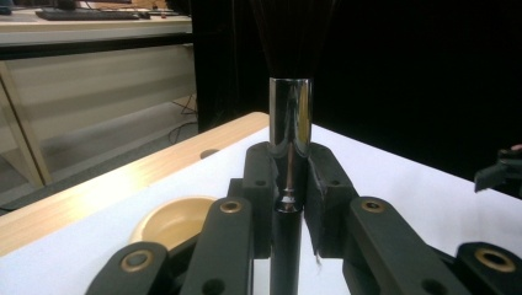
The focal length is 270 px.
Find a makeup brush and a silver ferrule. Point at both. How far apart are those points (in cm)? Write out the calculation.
Makeup brush: pixel (292, 21), depth ≈ 7.1 cm
Silver ferrule: pixel (291, 90), depth ≈ 8.2 cm
Gap in the image plane ≈ 1.6 cm
Depth gap = 8.2 − 7.1 = 1.1 cm
Total distance = √(gap in the image plane² + depth gap²) = √(1.6² + 1.1²) = 1.9 cm
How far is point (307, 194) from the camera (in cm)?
9.2
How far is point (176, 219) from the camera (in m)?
0.246
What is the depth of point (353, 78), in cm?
107.9
